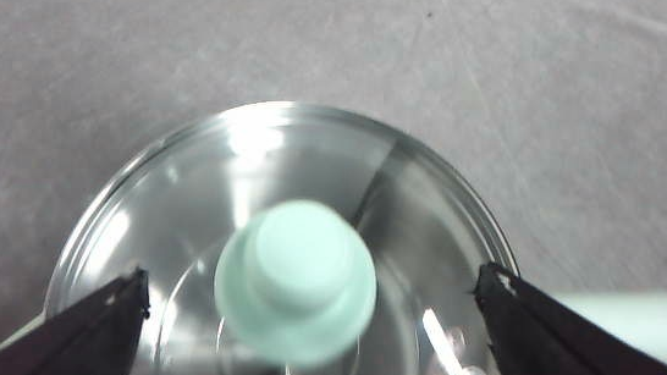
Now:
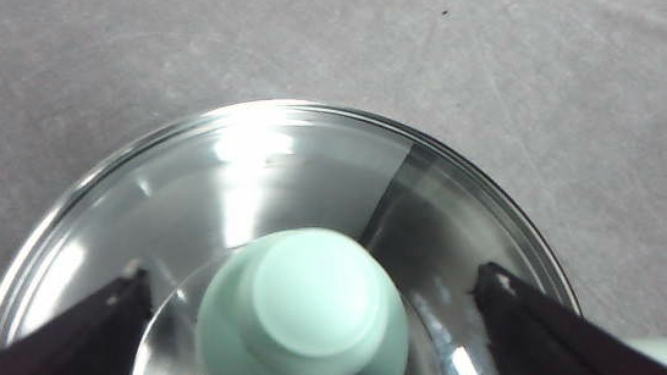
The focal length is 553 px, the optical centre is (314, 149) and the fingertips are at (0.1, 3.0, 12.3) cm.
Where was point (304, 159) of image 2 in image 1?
[300, 153]
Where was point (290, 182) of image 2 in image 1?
[289, 172]
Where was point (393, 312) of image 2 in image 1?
[363, 263]
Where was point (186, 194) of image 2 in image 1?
[204, 182]
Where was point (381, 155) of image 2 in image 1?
[368, 151]
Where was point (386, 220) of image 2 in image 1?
[374, 205]
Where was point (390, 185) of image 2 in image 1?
[375, 176]
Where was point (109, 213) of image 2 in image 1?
[147, 193]
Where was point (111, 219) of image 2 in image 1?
[149, 198]
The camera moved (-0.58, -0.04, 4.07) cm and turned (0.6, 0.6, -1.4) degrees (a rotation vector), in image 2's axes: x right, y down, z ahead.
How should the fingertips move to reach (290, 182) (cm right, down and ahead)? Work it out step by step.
Same point in image 1: (289, 172)
Lens distortion: small
Corrected for the turn = (289, 172) rotated by (-0.6, -0.6, 1.4) degrees = (283, 177)
Shift in x = 283 − 290 = -7 px, too small to triangulate
Estimated depth ≈ 18.9 cm
Right of the camera = (x − centre x) × depth / focal length = (290 − 314) × 18.9 / 553 = -0.8 cm
Down from the camera = (y − centre y) × depth / focal length = (182 − 149) × 18.9 / 553 = 1.1 cm
Offset = (right, down, depth) − fingertips = (-0.8, 1.1, 18.9) − (0.1, 3.0, 12.3) = (-0.9, -1.9, 6.6) cm
Is that point where the fingertips would close? no
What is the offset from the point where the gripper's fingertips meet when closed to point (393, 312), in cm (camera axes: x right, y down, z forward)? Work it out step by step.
Same point in image 1: (363, 263)
Lens distortion: small
Corrected for the turn = (363, 263) rotated by (-0.6, -0.6, 1.4) degrees = (354, 270)
Shift in y = 270 − 312 = -42 px
Pixels from centre = 270 − 149 = 121 px
Depth = (focal length × move down − pixels from centre × move ahead) / shift = (553 × (-0.04) − 121 × 4.07) / (-42) = (-22.12 − 492.47) / (-42) = -514.59 / (-42) = 12.3 cm
Right of the camera = (x − centre x) × depth / focal length = (393 − 314) × 12.3 / 553 = 1.8 cm
Down from the camera = (y − centre y) × depth / focal length = (312 − 149) × 12.3 / 553 = 3.6 cm
Offset = (right, down, depth) − fingertips = (1.8, 3.6, 12.3) − (0.1, 3.0, 12.3) = (1.7, 0.6, 0.0) cm
Is that point where the fingertips would close? yes
